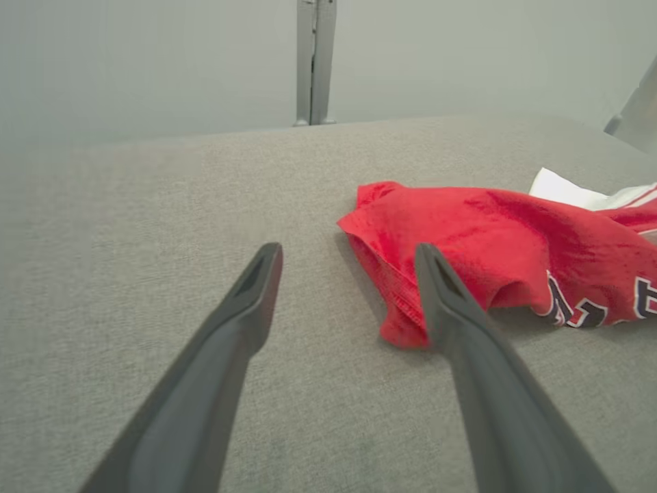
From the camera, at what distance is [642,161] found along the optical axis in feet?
1.54

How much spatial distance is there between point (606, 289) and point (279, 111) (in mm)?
655

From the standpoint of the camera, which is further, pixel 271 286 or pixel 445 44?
pixel 445 44

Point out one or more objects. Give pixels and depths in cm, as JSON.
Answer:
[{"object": "garment", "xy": [510, 247], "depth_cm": 20.3}]

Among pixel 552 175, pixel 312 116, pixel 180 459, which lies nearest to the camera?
pixel 180 459

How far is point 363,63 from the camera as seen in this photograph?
693mm

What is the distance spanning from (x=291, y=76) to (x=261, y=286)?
685 mm

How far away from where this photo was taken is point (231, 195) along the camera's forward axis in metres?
0.31

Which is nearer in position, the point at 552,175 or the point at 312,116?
the point at 552,175

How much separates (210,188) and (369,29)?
0.54 metres

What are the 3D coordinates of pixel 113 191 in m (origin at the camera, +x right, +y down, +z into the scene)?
(-0.202, -0.052, 0.310)

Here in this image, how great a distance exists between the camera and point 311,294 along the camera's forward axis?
242 mm

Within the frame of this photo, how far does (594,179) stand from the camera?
40.1cm

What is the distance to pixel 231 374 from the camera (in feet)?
0.23

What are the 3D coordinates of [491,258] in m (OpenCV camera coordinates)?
(0.097, 0.007, 0.196)

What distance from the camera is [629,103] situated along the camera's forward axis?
3.378ft

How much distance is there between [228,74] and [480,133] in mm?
468

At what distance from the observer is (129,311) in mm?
222
